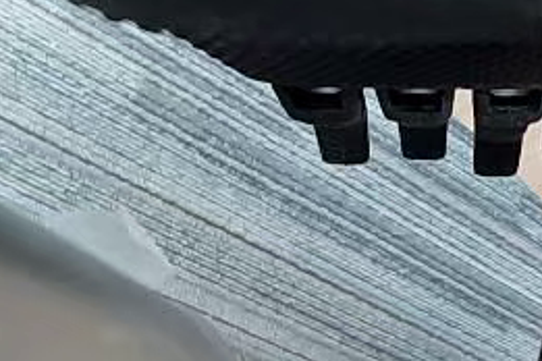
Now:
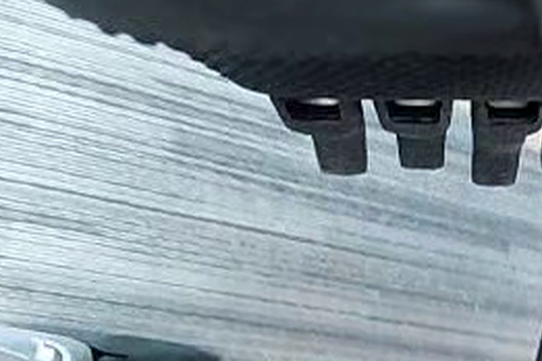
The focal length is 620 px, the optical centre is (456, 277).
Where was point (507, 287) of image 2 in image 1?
out of view
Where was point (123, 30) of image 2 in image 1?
on the gripper
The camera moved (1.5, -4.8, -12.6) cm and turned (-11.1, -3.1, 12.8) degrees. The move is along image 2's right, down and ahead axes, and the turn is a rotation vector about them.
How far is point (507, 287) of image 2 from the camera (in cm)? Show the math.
In image 1: out of view, so can't triangulate
Depth by eye ≈ 70.7 cm
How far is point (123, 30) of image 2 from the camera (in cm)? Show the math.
In image 1: it moves with the camera, so can't triangulate
Depth by eye ≈ 6.1 cm
